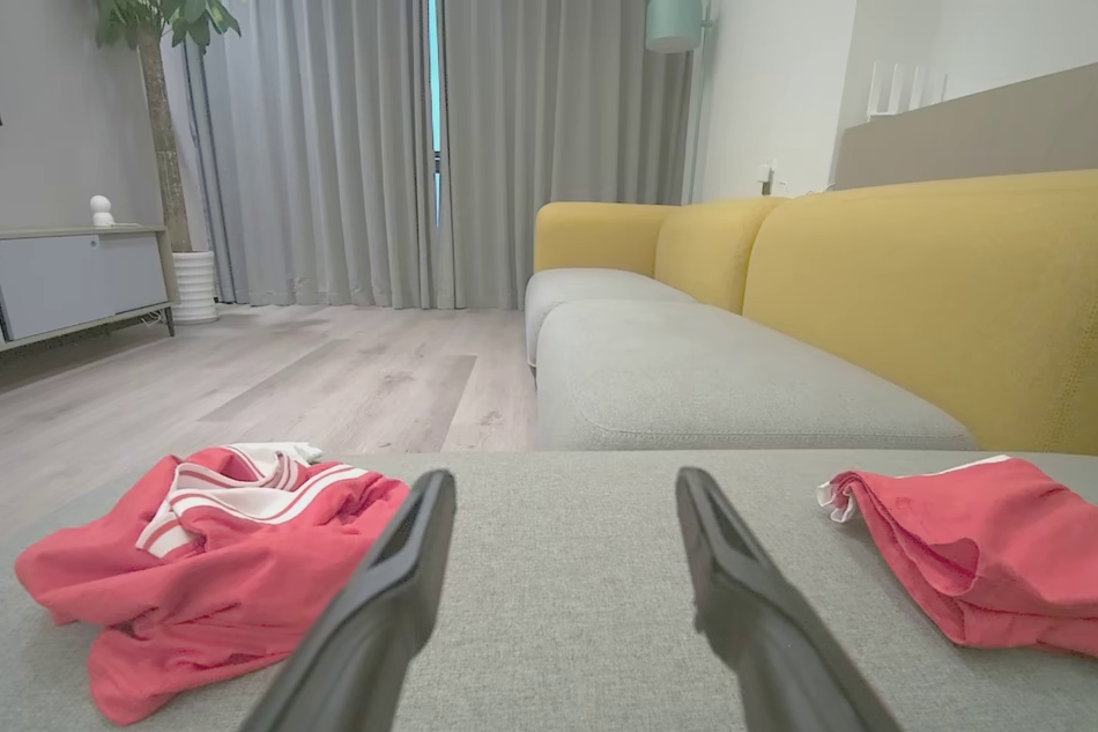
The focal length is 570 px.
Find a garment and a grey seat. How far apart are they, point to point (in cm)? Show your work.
Garment: at (215, 562), depth ≈ 23.9 cm
Grey seat: at (661, 374), depth ≈ 84.4 cm
Offset across the image ≈ 33.4 cm
Depth offset = 84.4 − 23.9 = 60.5 cm
Distance = √(offset across the image² + depth offset²) = √(33.4² + 60.5²) = 69.1 cm
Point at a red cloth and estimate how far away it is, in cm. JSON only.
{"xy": [1026, 570], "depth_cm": 27.7}
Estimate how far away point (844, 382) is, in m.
0.847
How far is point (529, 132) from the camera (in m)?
3.392
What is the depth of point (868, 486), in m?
0.334
